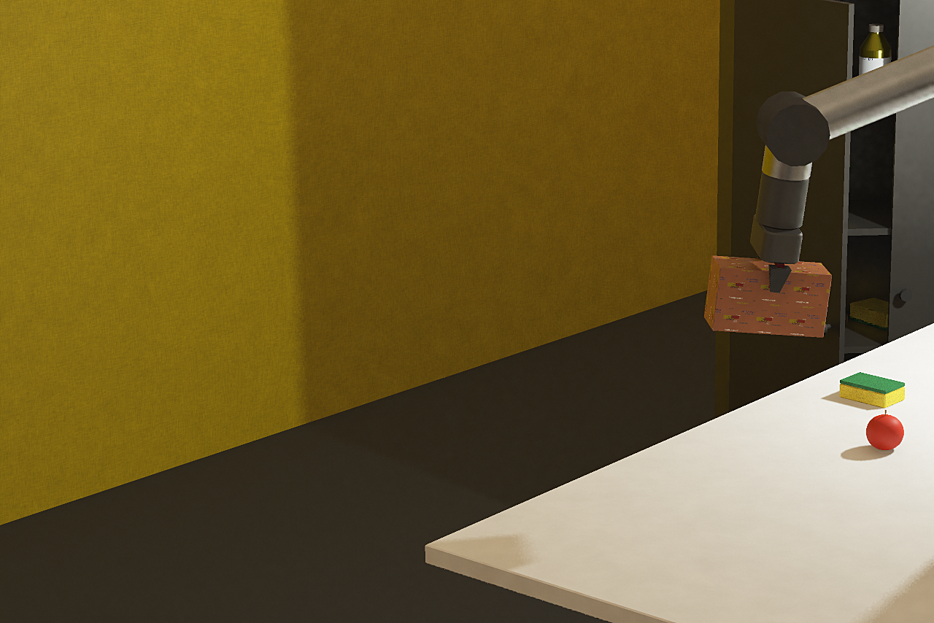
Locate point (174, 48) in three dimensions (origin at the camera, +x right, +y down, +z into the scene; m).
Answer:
(-0.701, -0.631, 5.675)

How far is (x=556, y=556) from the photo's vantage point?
3380mm

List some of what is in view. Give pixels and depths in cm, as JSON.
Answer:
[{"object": "box", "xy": [762, 308], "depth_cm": 357.5}]

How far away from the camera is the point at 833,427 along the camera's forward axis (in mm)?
3901

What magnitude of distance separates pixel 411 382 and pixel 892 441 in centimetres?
285.2

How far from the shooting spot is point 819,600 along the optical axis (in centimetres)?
321.6

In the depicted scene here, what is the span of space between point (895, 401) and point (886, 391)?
0.04 m

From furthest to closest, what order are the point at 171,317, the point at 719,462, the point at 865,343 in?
the point at 171,317
the point at 865,343
the point at 719,462

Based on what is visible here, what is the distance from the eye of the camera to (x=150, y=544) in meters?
5.42

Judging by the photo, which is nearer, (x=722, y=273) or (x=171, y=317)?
(x=722, y=273)

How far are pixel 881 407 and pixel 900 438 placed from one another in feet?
0.74

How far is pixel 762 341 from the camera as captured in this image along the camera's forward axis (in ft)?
16.11

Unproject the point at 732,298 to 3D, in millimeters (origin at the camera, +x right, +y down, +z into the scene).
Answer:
(401, -19, 3566)

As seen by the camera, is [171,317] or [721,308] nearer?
[721,308]

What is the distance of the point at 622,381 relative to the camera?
21.391ft

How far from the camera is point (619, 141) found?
273.75 inches

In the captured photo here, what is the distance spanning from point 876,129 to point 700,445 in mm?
1542

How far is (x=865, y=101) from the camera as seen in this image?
347.8 centimetres
